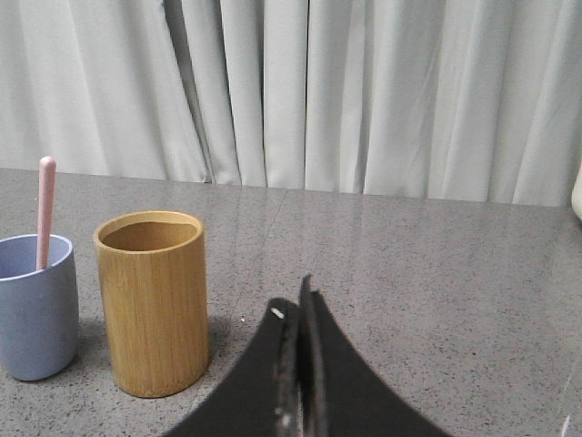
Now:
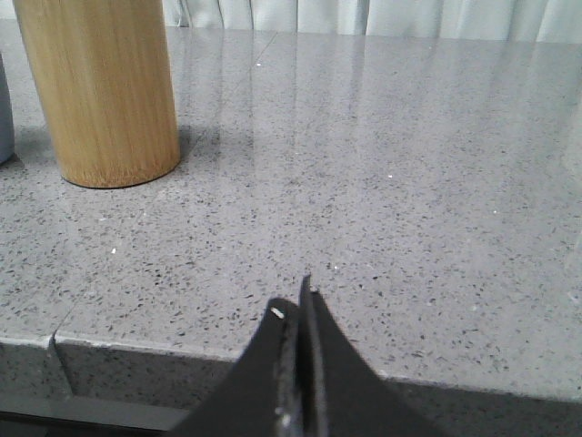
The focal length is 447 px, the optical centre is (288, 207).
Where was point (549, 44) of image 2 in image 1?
[524, 205]
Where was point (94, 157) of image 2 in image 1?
[144, 377]
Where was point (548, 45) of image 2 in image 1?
[524, 206]
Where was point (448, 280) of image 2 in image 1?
out of view
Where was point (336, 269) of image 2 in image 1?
out of view
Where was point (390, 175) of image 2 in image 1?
hidden
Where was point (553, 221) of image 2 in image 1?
out of view
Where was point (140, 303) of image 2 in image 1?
out of view
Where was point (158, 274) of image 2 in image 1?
out of view
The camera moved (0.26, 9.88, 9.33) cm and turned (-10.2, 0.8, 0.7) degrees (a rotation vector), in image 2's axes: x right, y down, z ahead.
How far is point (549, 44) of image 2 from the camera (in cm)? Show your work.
Match in image 1: (524, 205)
Lens distortion: small
With the camera's turn undone = (524, 205) rotated by (10.2, -0.8, -0.7) degrees = (520, 122)
Shift in y = 122 - 44 = 78 px
Pixels from centre = 122 - 207 = -85 px
Depth = (focal length × move down - pixels from centre × move ahead) / shift = (447 × 9.88 - (-85) × 9.33) / 78 = (4416.36 - (-793.05)) / 78 = 5209.41 / 78 = 66.8 cm
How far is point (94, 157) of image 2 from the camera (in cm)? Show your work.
Match in image 1: (144, 377)
Lens distortion: small
With the camera's turn undone = (144, 377) rotated by (10.2, -0.8, -0.7) degrees = (146, 293)
Shift in y = 293 - 157 = 136 px
Pixels from centre = 293 - 207 = 86 px
Depth = (focal length × move down - pixels from centre × move ahead) / shift = (447 × 9.88 - 86 × 9.33) / 136 = (4416.36 - 802.38) / 136 = 3613.98 / 136 = 26.6 cm
